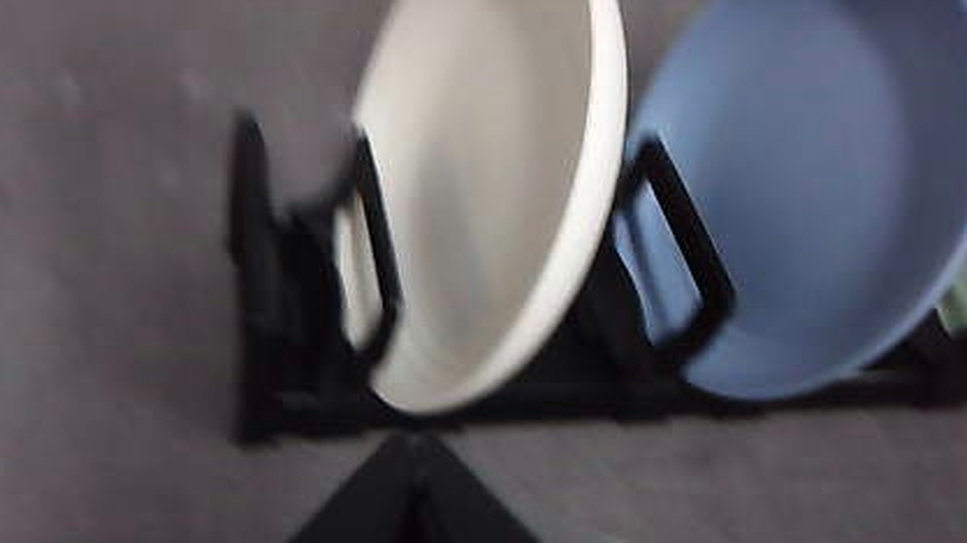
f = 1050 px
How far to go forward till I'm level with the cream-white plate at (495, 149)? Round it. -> 31 centimetres.
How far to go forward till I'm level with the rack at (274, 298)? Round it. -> 29 centimetres.
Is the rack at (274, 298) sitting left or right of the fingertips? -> Left.
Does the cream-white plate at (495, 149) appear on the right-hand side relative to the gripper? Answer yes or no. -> Yes.
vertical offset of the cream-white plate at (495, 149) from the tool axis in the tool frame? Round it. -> 4 centimetres down.
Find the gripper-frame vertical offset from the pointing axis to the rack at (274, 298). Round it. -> 9 centimetres down.
